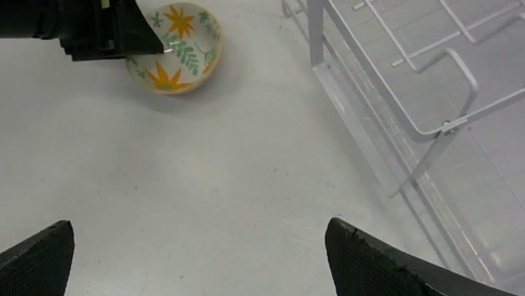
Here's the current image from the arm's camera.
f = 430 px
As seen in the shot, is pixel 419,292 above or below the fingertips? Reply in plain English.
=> In the shot, pixel 419,292 is below the fingertips.
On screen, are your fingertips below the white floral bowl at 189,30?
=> Yes.
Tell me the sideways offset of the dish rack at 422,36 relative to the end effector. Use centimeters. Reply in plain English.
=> The side offset from the fingertips to the dish rack at 422,36 works out to 24.9 cm right.
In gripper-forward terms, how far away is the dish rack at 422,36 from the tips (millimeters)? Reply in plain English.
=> In the pointing direction, the distance still to close between the jaws and the dish rack at 422,36 is 339 mm.
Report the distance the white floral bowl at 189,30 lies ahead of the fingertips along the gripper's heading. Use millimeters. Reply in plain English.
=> Moving straight along its axis, the tool tip reaches the level of the white floral bowl at 189,30 after 392 mm.
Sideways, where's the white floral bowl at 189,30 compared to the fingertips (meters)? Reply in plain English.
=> The side offset from the fingertips to the white floral bowl at 189,30 works out to 0.018 m left.
